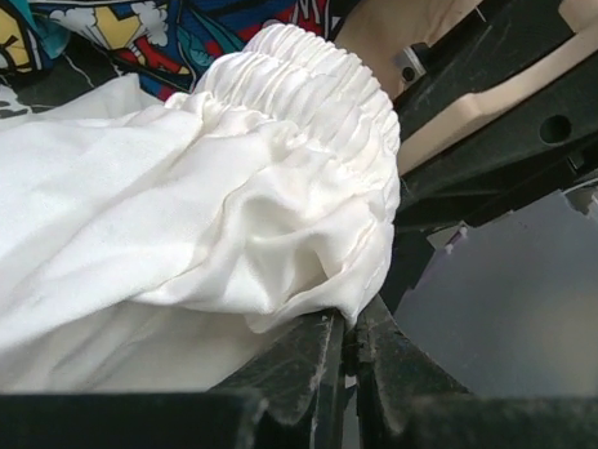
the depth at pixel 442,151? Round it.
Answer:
The depth is 0.16 m.
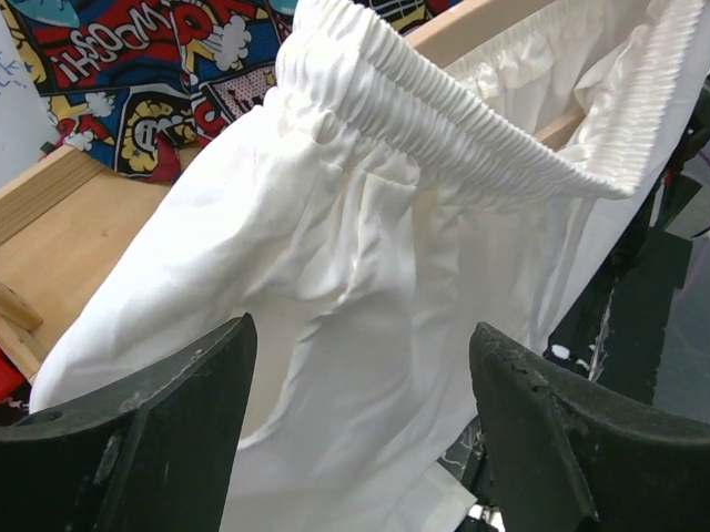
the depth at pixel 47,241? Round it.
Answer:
The depth is 0.54 m.
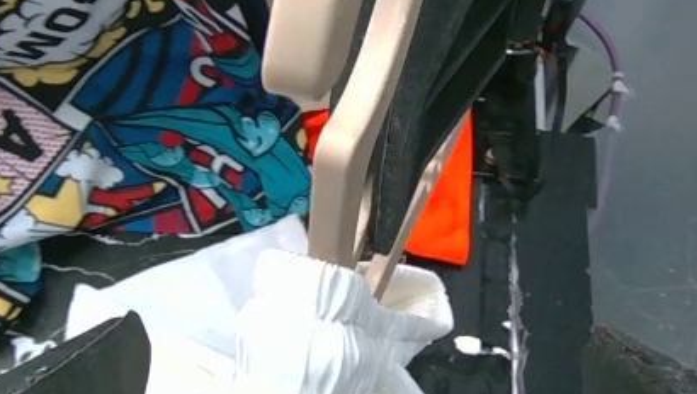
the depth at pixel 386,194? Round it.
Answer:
The depth is 0.18 m.
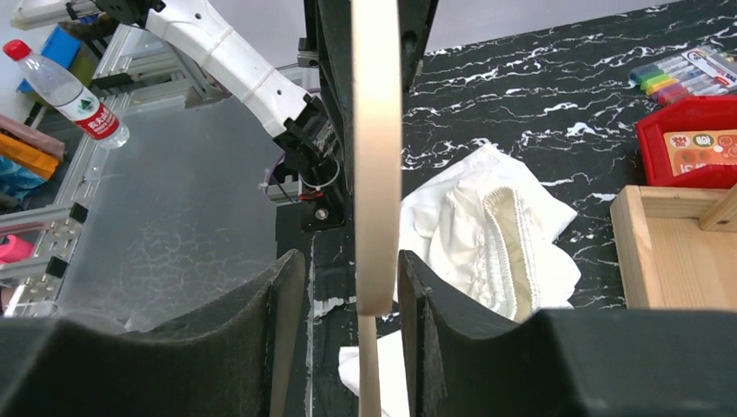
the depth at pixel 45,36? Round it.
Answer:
The depth is 2.02 m.
